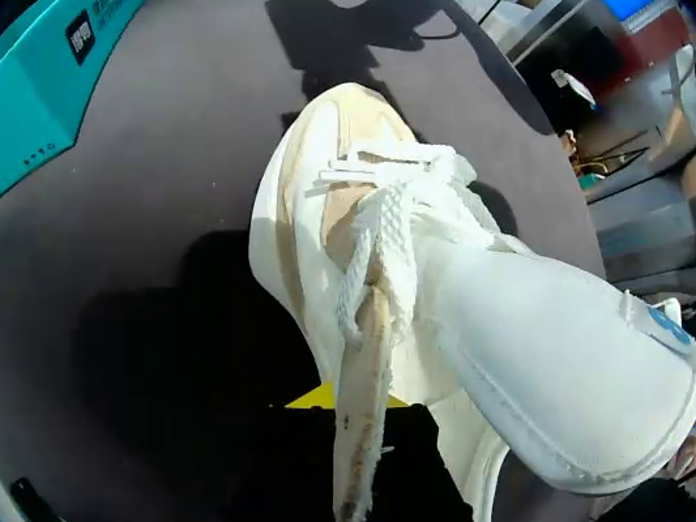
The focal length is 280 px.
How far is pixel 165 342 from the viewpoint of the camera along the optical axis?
0.474 feet

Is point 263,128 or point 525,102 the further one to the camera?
point 525,102

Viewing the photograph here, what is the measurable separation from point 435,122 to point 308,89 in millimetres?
126

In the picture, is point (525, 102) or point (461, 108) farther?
point (525, 102)

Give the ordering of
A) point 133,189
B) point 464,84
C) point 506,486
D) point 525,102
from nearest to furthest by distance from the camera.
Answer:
point 133,189, point 506,486, point 464,84, point 525,102

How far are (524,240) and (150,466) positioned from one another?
38.6cm

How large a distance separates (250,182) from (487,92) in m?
0.331

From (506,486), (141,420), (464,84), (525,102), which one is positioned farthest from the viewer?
(525,102)

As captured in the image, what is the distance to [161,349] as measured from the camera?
143mm

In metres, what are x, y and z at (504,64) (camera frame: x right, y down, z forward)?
(0.277, -0.355, 0.340)

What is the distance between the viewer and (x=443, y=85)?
0.263 metres

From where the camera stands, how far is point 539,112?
32.8cm

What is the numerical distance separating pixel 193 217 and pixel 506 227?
26.8cm

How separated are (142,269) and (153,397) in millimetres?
87

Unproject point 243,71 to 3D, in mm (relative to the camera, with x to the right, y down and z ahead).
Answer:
(-97, -179, 200)

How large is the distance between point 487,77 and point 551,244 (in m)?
0.258

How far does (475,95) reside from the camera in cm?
27.8

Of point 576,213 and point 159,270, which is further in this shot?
point 576,213

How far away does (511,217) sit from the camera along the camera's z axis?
0.798ft

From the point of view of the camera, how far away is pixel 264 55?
0.210 metres

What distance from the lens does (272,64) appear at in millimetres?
209

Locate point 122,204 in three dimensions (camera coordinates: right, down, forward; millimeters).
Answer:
(-168, -45, 152)

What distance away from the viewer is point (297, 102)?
206 mm
